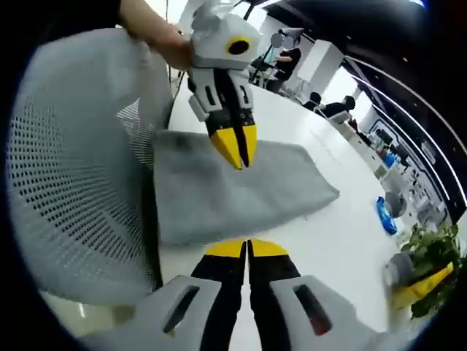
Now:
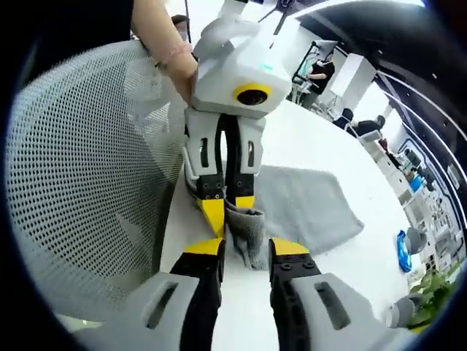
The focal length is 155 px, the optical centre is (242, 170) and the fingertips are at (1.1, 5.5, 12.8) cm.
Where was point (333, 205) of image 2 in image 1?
[305, 174]
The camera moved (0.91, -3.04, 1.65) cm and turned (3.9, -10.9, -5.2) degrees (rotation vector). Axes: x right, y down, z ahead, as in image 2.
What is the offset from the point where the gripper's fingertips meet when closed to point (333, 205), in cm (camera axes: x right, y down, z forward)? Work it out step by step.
In image 1: (305, 174)
Lens distortion: too large to triangulate
Depth ≈ 30.1 cm
Right of the camera ≈ 20.6 cm
Down from the camera ≈ 7.9 cm
Offset = (right, down, depth) - fingertips = (20.6, 7.9, 30.1) - (1.1, 5.5, 12.8) = (19.5, 2.4, 17.3) cm
Between the fingers? no
